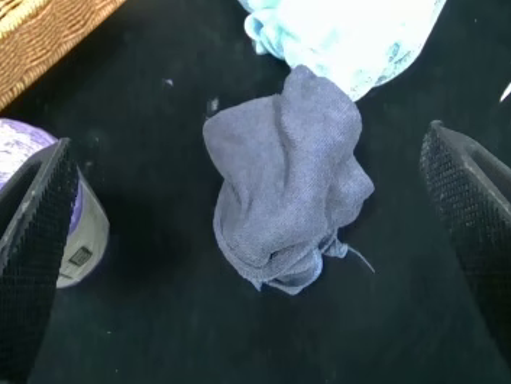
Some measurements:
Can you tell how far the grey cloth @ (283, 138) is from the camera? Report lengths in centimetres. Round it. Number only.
27

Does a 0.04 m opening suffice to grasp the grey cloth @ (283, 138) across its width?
no

